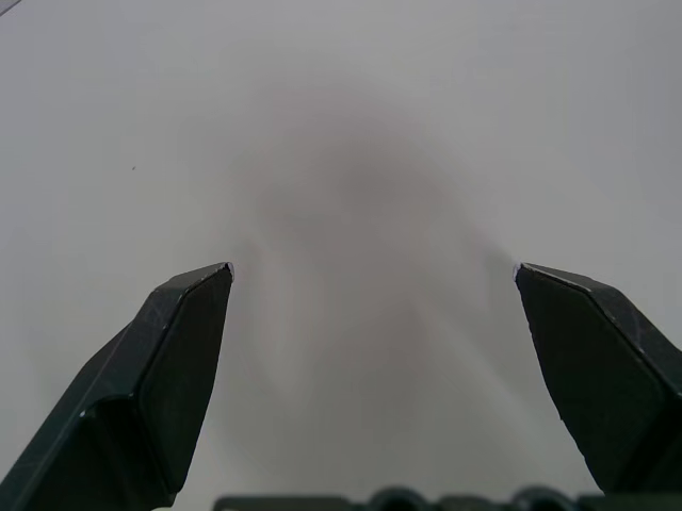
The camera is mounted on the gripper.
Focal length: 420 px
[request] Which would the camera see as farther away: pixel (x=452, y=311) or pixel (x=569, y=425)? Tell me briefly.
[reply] Pixel (x=452, y=311), by depth.
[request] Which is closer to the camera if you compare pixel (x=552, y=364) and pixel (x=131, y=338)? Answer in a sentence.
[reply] It's pixel (x=131, y=338).
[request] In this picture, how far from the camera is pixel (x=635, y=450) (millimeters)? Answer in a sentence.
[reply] The depth is 63 mm.
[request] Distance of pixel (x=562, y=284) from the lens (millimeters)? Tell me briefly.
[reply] Depth: 83 mm.
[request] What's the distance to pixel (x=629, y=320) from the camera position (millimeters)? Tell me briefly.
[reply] 68 mm.
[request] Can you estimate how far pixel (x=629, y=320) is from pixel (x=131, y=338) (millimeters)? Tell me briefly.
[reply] roughly 80 mm
